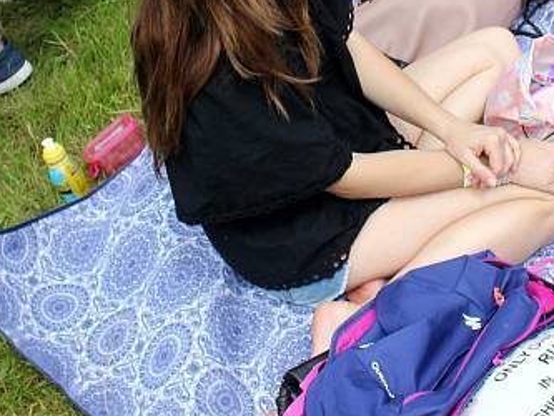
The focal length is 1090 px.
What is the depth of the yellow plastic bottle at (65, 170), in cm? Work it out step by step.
Edges: (40, 141), (82, 197)
Real size ≈ 22.2 cm
Size in the image = √((82 − 40)² + (197 − 141)²) = 70 px
Depth = focal length × real size / size in the image = 1090 × 22.2 / 70 = 345.7 cm
